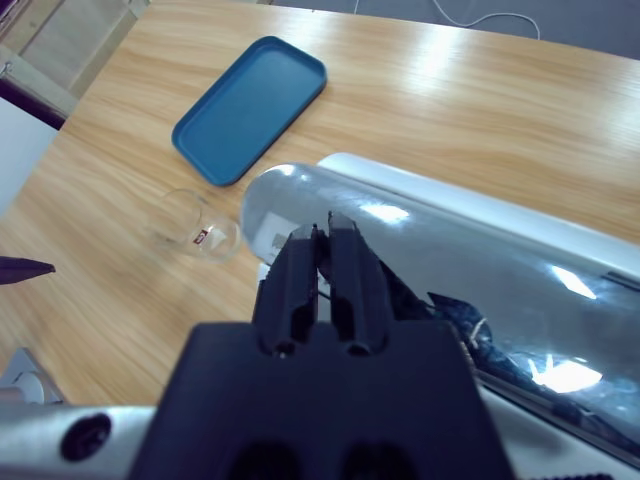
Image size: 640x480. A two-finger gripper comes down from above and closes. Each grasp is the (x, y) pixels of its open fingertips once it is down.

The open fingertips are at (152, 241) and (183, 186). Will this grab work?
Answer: No

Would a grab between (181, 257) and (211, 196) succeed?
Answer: Yes

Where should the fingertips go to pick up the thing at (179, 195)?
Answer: [[177, 256], [205, 195]]

